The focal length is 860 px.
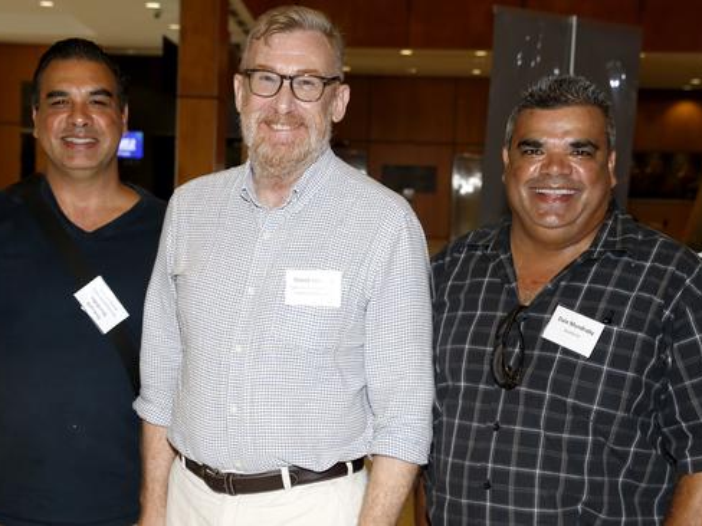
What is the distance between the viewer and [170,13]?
1034 centimetres

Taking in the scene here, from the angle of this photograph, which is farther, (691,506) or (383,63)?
(383,63)

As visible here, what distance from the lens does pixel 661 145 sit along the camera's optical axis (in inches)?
637

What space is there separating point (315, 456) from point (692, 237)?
4.88 metres

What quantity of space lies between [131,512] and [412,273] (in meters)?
0.93

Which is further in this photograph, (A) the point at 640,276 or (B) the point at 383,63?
(B) the point at 383,63

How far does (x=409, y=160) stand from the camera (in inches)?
637

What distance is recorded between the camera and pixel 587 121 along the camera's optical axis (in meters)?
1.86

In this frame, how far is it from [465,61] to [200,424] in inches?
458

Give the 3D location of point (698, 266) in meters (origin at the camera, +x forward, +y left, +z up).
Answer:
(1.74, -0.70, -0.01)

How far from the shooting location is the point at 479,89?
15624mm

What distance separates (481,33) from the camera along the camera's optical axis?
10.7m

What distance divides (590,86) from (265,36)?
719 mm

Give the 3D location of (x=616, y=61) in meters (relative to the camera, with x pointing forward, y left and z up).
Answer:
(4.34, -1.33, 1.01)

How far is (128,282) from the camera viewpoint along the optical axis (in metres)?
2.02

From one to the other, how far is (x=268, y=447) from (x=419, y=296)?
411 mm

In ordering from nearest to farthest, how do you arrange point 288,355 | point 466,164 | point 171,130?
1. point 288,355
2. point 171,130
3. point 466,164

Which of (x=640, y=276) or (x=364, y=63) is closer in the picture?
(x=640, y=276)

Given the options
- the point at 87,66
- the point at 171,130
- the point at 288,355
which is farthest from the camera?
the point at 171,130

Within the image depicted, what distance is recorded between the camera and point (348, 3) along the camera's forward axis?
10486 millimetres

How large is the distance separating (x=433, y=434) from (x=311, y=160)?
66cm

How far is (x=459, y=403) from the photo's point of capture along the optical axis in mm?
1838

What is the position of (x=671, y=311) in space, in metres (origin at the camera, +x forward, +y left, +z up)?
(1.72, -0.63, -0.10)
